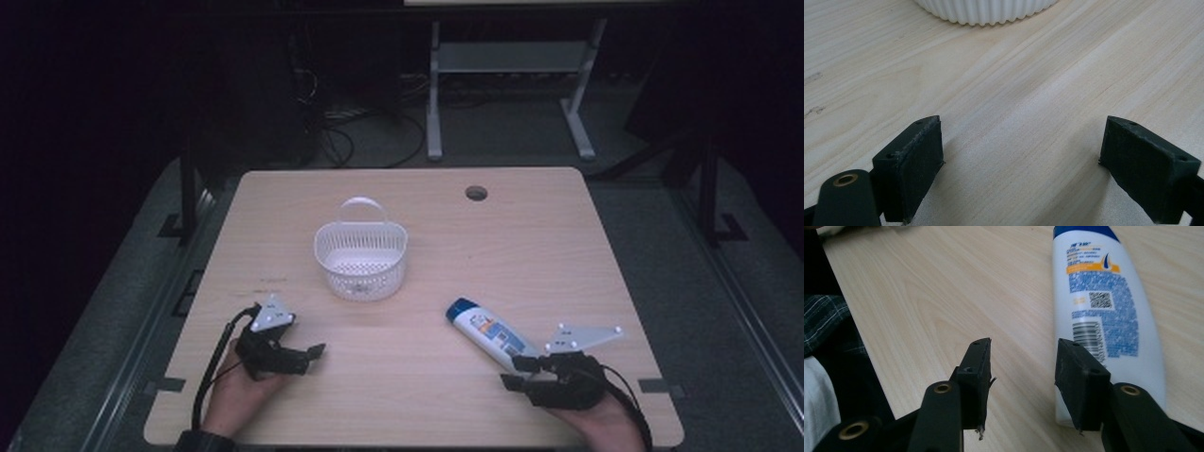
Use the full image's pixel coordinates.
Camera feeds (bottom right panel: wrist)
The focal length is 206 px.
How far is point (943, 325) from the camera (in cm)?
19.1
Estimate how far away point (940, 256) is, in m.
0.251
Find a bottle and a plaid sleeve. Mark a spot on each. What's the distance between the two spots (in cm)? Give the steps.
Bottle: at (1106, 306), depth ≈ 12.3 cm
Plaid sleeve: at (823, 320), depth ≈ 26.6 cm
Gap in the image plane ≈ 29.7 cm
Depth gap = 26.6 - 12.3 = 14.3 cm
Distance = √(gap in the image plane² + depth gap²) = √(29.7² + 14.3²) = 33.0 cm
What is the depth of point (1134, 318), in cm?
11.9
